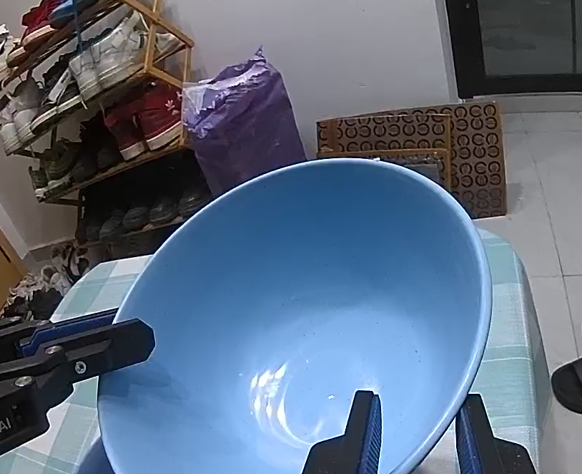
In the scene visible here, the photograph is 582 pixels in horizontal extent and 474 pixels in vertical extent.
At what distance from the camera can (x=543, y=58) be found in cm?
145.2

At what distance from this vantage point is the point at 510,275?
38.5 cm

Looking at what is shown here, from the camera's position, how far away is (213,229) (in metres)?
0.230

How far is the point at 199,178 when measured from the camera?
1.235 m

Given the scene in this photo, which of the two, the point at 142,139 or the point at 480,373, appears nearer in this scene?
the point at 480,373

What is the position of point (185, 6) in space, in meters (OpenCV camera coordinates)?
(-0.331, -0.633, 1.084)

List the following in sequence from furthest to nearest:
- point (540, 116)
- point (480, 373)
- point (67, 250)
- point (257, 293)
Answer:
point (67, 250), point (540, 116), point (480, 373), point (257, 293)

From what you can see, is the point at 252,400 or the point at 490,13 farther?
the point at 490,13

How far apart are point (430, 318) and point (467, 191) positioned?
100.5 centimetres

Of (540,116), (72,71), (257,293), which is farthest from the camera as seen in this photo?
(540,116)

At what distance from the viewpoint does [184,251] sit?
0.744 ft

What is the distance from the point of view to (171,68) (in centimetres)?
113.8

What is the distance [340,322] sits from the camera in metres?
0.227

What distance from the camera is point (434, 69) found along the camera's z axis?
3.381 feet

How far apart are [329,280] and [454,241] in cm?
8.7

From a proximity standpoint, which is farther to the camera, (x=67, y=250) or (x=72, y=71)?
(x=67, y=250)

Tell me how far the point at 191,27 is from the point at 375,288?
1.145 meters

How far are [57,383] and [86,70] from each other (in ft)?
3.448

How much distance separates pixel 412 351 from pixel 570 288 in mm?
870

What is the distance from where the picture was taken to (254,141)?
1.026 metres

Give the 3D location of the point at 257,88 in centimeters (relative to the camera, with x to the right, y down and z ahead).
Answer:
(-9.1, -33.2, 95.7)

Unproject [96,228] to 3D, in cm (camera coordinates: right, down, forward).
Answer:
(-65.8, -4.9, 136.8)

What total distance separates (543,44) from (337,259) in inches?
66.86
